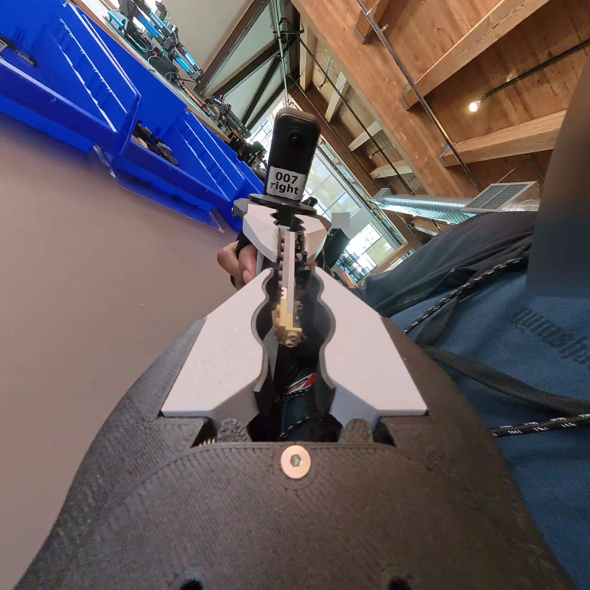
Looking at this photo, is point (436, 298) farther from the camera than point (197, 73)? Reply YES or NO.
=> NO
ok so point (300, 224) and point (230, 182), which one is further away from the camera in this shot
=> Point (230, 182) is farther.
ok so point (41, 48) and point (36, 377), which one is further away from the camera in this shot
=> I'd go with point (41, 48).
